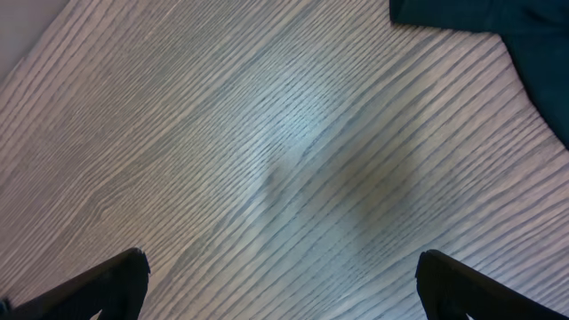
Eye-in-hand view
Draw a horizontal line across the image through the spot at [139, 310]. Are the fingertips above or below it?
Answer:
above
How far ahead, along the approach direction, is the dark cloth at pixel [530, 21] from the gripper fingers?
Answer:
about 160 mm
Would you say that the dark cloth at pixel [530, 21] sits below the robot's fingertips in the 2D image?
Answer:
no
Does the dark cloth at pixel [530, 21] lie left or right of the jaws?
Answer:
right
